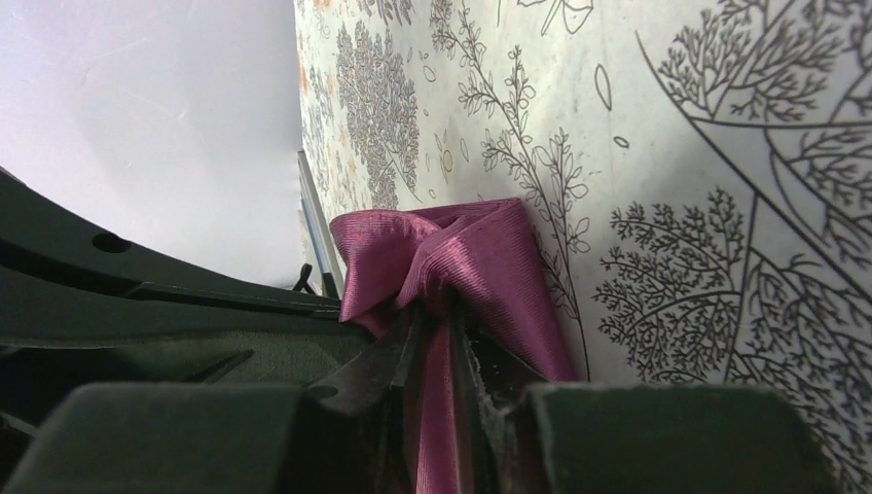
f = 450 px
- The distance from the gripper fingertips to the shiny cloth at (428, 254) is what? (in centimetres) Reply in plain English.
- It's 3.8 cm.
